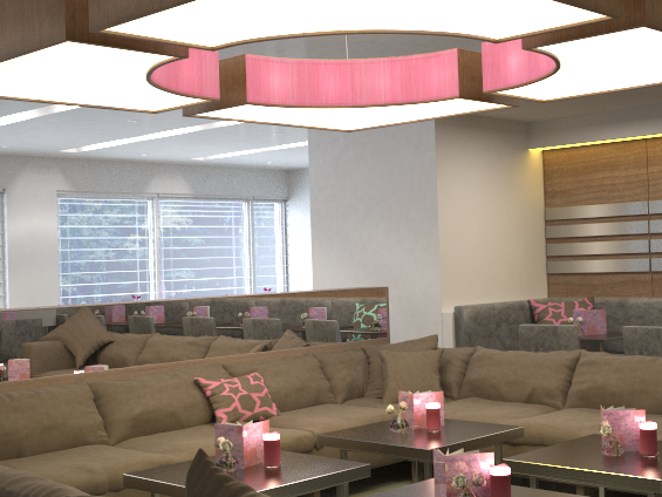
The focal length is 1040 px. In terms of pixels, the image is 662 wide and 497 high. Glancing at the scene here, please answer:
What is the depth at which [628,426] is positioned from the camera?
156 inches

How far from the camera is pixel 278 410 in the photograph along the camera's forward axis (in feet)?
17.5

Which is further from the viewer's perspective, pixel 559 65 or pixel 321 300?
pixel 321 300

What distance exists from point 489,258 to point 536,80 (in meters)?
3.25

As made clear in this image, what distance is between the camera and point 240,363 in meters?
5.50

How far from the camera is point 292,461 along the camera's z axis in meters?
4.04

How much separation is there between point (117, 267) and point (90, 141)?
258cm

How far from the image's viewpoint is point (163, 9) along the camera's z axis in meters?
2.89

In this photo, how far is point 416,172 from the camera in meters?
7.12

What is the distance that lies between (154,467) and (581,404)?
2.17m

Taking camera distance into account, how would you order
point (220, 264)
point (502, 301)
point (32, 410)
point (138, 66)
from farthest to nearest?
point (220, 264) → point (502, 301) → point (32, 410) → point (138, 66)

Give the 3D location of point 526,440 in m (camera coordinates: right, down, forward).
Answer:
(0.92, 0.90, 4.84)

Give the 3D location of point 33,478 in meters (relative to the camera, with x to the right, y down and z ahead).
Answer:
(-0.76, 0.59, 2.71)

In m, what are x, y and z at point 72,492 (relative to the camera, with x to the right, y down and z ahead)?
(-0.62, 0.58, 2.51)

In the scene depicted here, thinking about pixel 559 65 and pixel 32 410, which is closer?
pixel 559 65

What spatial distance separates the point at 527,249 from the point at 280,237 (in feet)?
24.5

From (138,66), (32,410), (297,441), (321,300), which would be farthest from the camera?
(321,300)

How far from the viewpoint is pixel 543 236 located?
786 centimetres

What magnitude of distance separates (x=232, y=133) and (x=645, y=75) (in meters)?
6.61

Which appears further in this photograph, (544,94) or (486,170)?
(486,170)

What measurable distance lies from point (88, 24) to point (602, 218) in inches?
200

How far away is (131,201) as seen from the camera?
1313 centimetres

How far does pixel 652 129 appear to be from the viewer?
7033 mm
